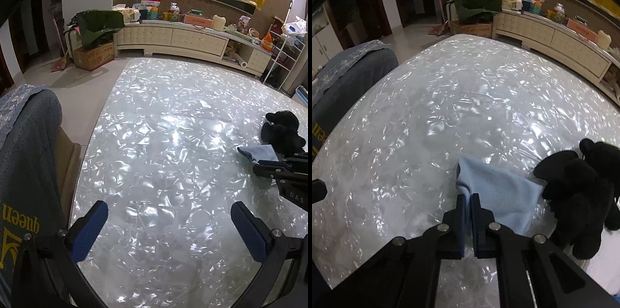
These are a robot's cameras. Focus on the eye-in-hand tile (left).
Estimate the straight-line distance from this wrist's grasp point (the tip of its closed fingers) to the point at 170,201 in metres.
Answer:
0.036

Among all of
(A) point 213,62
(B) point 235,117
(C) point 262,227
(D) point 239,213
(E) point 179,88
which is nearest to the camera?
(C) point 262,227

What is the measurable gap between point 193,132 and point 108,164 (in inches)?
5.10

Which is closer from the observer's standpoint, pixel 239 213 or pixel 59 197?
pixel 239 213

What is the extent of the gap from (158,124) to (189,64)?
248mm

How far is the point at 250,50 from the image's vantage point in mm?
1009

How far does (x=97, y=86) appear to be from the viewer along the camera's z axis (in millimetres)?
957

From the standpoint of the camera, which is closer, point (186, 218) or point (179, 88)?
point (186, 218)

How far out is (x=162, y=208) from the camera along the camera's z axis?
15.6cm

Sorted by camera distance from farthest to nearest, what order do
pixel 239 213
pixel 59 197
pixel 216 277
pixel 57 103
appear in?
1. pixel 59 197
2. pixel 57 103
3. pixel 216 277
4. pixel 239 213

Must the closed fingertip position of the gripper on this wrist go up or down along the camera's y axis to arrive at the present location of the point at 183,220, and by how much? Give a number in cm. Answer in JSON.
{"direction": "down", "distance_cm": 3.6}

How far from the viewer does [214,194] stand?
0.542ft

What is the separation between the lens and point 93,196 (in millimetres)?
159

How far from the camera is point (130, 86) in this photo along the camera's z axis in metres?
0.267

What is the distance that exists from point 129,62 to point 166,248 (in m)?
0.398

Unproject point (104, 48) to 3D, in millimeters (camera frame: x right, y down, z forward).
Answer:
(-468, -945, 1003)

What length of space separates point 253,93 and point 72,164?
67.5 centimetres

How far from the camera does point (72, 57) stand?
3.430 ft

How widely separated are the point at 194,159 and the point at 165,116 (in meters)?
0.086

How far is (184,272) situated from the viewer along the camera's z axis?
118 millimetres

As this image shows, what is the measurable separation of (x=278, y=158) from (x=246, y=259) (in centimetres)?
18.9

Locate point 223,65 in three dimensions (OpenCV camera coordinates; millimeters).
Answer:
(744, -1002, 1255)

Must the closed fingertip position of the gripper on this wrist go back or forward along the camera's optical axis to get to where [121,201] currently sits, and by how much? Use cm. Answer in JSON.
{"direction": "forward", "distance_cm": 3.0}

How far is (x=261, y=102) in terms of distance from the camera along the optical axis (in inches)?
11.04

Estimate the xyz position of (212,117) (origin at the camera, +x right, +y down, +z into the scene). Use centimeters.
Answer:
(10.0, -6.4, 23.2)

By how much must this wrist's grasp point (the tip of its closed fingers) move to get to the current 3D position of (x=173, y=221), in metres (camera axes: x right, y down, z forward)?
(0.009, 0.036, 0.021)

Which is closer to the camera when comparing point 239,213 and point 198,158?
point 239,213
